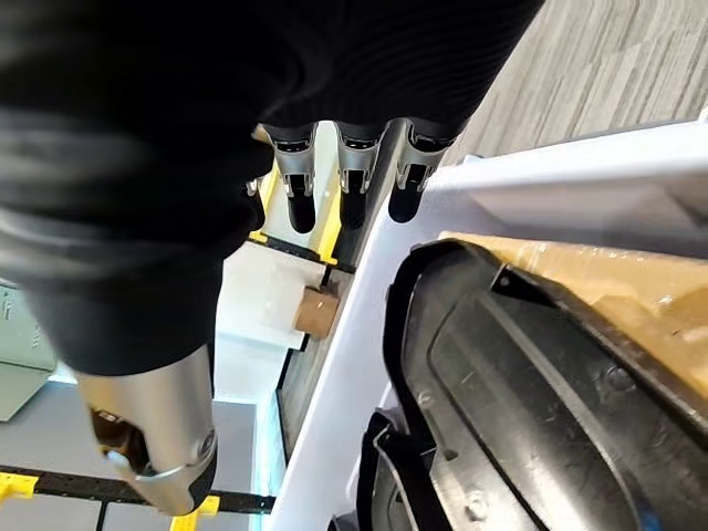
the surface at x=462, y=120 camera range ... 9 cm
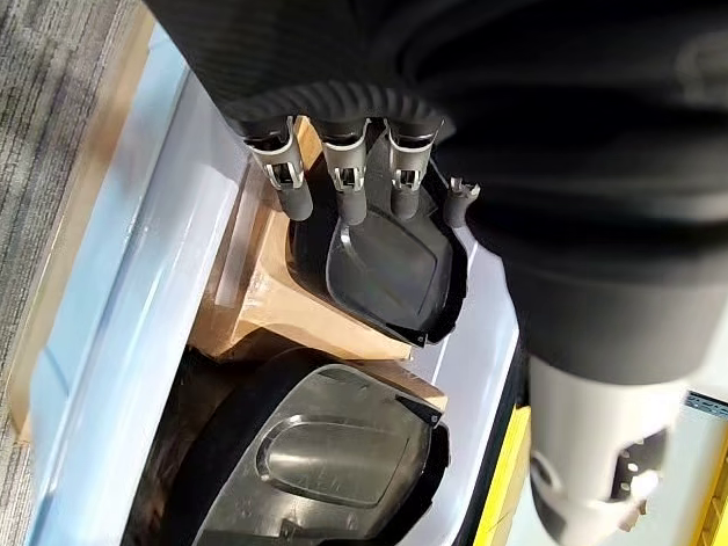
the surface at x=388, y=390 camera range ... 30 cm
